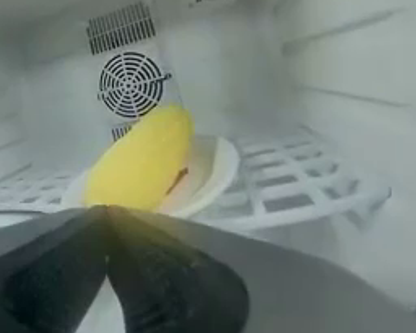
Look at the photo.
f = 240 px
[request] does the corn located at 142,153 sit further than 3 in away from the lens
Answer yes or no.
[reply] yes
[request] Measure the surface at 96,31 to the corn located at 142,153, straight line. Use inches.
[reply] 7.6
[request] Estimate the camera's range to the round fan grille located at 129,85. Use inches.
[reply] 10.3
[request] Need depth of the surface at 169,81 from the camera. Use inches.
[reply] 10.4
